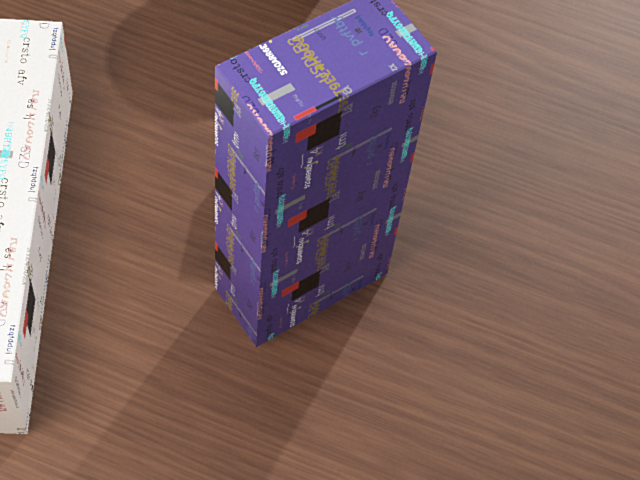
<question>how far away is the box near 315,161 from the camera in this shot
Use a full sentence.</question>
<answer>In this image, the depth of the box near 315,161 is roughly 59.6 centimeters.</answer>
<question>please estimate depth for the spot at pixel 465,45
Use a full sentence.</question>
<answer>From the look of it, the spot at pixel 465,45 is 83.4 centimeters from the camera.</answer>
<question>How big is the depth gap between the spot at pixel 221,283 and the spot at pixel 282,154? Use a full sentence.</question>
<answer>Taking the spot at pixel 282,154 as the reference, the spot at pixel 221,283 is farther away by 15.0 centimeters.</answer>
